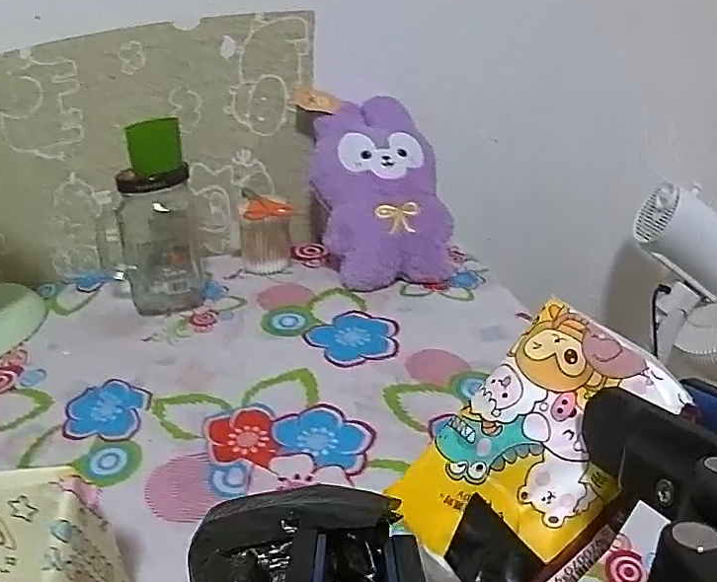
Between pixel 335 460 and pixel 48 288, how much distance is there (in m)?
0.455

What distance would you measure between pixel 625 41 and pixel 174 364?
704mm

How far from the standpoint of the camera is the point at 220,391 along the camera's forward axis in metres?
0.466

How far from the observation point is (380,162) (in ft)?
2.050

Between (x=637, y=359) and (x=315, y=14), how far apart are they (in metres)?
0.613

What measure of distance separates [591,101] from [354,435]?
0.595m

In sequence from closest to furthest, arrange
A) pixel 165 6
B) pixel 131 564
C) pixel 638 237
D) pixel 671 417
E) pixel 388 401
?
pixel 671 417 → pixel 131 564 → pixel 388 401 → pixel 165 6 → pixel 638 237

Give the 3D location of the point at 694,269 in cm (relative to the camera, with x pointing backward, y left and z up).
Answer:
(-70.1, -43.2, 4.2)

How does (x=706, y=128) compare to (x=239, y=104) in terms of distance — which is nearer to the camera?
(x=239, y=104)

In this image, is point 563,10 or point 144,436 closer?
point 144,436

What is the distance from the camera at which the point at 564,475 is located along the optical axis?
13.6 centimetres

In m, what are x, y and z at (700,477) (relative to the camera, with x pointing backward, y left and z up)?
(-0.084, -0.056, -0.028)

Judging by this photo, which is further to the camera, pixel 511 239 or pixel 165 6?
pixel 511 239

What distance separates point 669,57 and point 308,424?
733 millimetres

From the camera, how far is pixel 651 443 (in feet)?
0.355

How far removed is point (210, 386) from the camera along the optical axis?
1.550ft

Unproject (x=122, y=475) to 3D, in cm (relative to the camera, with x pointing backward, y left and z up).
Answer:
(-37.6, 16.0, -12.2)

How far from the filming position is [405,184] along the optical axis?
623 millimetres

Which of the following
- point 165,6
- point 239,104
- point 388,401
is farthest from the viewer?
point 239,104

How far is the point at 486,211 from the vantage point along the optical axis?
2.602 feet

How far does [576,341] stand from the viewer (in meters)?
0.144

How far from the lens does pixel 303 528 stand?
0.116m

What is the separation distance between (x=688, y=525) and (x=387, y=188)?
0.565 meters
